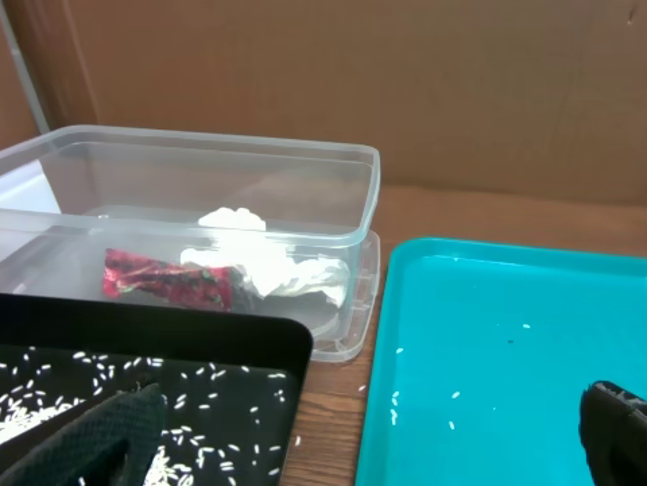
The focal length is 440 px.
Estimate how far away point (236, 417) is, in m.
0.276
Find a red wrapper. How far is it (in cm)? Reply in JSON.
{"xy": [192, 288], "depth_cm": 32.2}
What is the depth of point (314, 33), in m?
0.542
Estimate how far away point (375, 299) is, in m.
0.390
